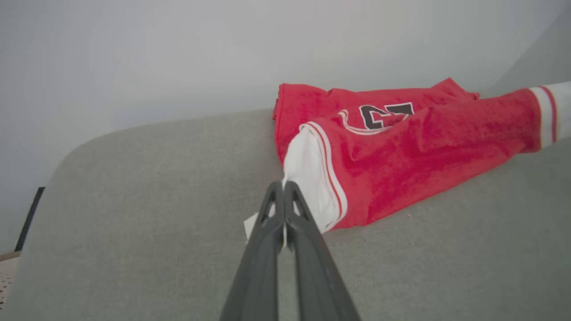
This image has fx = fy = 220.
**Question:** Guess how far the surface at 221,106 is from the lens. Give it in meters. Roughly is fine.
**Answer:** Roughly 0.48 meters.

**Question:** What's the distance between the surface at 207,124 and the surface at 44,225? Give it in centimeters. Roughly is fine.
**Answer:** Best guess: 23 centimeters.

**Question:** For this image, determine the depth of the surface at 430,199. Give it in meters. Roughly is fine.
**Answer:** 0.27 meters, roughly.

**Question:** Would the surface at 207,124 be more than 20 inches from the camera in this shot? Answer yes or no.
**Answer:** No.

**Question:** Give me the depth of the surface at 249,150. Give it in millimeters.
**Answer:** Looks like 312 millimeters.

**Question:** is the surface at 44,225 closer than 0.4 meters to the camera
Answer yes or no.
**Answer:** Yes.

